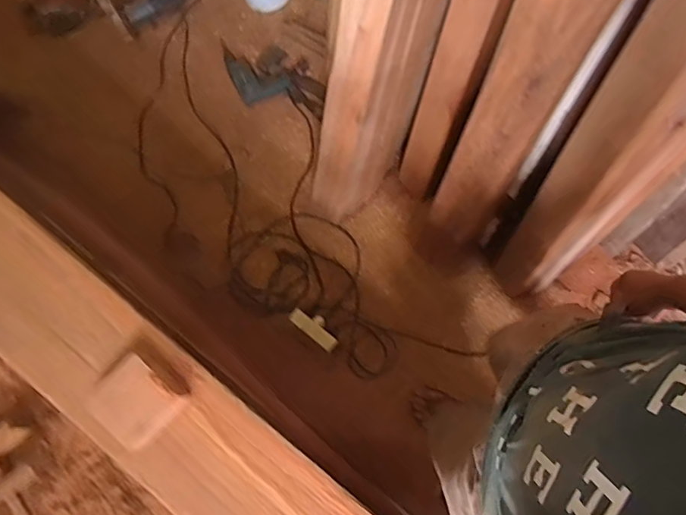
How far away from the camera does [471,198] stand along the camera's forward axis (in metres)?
1.155

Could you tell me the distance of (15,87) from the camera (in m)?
1.678

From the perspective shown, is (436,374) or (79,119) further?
(79,119)

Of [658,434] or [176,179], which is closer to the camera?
[658,434]

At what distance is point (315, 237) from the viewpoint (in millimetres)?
1564

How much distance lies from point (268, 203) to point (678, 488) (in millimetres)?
1460

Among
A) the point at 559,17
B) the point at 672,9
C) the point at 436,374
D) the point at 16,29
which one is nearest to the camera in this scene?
the point at 672,9

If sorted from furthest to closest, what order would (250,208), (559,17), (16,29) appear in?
(16,29), (250,208), (559,17)

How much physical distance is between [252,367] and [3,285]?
708 mm

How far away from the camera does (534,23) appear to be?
0.758 metres

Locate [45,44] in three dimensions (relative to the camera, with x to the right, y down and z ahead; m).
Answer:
(-0.890, -0.651, 1.716)

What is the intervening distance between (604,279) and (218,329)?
3.796 ft

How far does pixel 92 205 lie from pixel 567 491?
5.235 feet

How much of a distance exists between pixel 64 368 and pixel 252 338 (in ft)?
2.258

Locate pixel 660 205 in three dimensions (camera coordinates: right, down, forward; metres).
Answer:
(0.796, -0.131, 1.141)

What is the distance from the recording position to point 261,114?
1.692 meters

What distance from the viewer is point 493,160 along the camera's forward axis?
1016 millimetres

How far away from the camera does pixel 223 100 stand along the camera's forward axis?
1.719 m

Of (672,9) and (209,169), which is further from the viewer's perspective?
(209,169)

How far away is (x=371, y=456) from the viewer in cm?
145.5

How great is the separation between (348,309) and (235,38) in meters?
0.995

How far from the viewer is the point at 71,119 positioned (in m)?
1.714

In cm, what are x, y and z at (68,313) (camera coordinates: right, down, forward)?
(-44.0, 9.4, 90.5)
